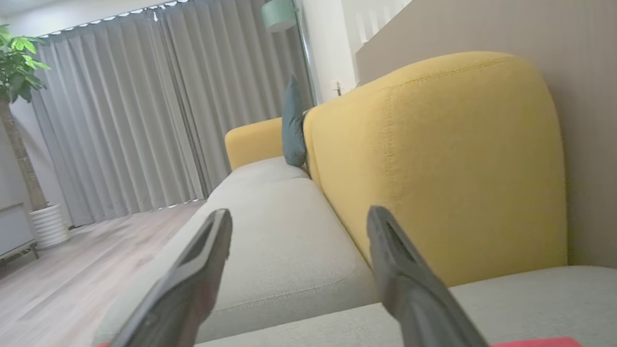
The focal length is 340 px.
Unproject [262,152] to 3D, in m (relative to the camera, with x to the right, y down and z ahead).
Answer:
(-0.393, -0.177, 2.885)

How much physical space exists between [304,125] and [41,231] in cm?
272.1

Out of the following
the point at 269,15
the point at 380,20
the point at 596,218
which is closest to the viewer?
the point at 596,218

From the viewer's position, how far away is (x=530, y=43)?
1.961 ft

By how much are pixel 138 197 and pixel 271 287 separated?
361.0 centimetres

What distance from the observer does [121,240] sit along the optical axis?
2.636 m

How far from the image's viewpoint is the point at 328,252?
69.6 cm

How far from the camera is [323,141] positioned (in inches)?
45.13

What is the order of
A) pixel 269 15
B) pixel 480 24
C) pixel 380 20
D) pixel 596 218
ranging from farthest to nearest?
1. pixel 269 15
2. pixel 380 20
3. pixel 480 24
4. pixel 596 218

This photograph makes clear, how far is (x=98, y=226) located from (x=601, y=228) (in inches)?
158.58

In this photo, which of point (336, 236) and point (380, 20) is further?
point (380, 20)

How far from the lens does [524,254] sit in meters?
0.549

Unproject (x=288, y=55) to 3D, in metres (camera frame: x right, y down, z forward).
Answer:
(-0.224, -1.270, 3.703)

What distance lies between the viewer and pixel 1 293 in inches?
76.56

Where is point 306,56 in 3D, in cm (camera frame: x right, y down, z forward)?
(-2.5, -126.6, 371.9)

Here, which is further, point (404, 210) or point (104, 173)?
point (104, 173)

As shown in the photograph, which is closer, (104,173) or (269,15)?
(269,15)

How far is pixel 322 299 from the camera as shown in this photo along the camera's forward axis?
591 millimetres

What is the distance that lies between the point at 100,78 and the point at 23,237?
5.997 ft

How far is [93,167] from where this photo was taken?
3.632 metres

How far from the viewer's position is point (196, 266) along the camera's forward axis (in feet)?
0.272

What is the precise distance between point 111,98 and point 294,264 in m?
3.721

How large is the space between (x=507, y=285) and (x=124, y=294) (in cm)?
71.7
